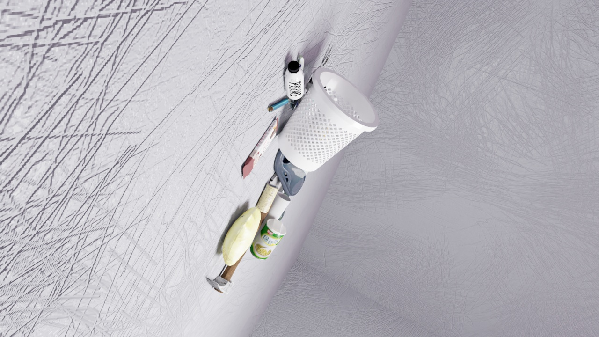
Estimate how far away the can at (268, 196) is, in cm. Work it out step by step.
Endpoints: (273, 184), (260, 211)
Physical span: about 8.8 cm
Apparent span = sqrt((273 - 260)^2 + (211 - 184)^2) = 30 px
Focal length: about 430 px
Depth = focal length * physical span / apparent span = 430 * 8.8 / 30 = 126.1 cm
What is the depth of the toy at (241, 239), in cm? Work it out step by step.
Endpoints: (259, 209), (224, 262)
Physical span: about 16.4 cm
Apparent span = sqrt((259 - 224)^2 + (262 - 209)^2) = 64 px
Depth = focal length * physical span / apparent span = 430 * 16.4 / 64 = 110.2 cm
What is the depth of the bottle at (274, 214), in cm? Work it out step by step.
Endpoints: (280, 191), (258, 234)
Physical span: about 15.2 cm
Apparent span = sqrt((280 - 258)^2 + (234 - 191)^2) = 48 px
Depth = focal length * physical span / apparent span = 430 * 15.2 / 48 = 136.2 cm
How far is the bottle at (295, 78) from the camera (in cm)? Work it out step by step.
Endpoints: (293, 60), (296, 99)
Physical span: about 8.5 cm
Apparent span = sqrt((296 - 293)^2 + (99 - 60)^2) = 39 px
Depth = focal length * physical span / apparent span = 430 * 8.5 / 39 = 93.7 cm
